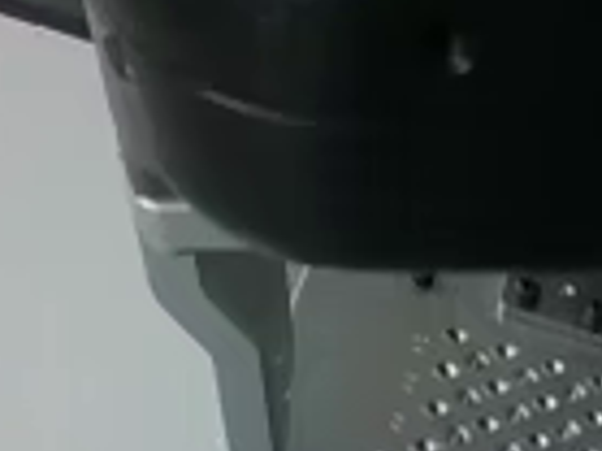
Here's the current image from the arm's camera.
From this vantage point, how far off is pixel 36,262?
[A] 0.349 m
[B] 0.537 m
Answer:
[B] 0.537 m
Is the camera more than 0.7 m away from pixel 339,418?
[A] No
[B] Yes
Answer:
[A] No
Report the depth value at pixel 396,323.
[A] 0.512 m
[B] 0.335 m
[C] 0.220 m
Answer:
[A] 0.512 m
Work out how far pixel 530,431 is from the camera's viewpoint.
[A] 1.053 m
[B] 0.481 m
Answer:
[B] 0.481 m
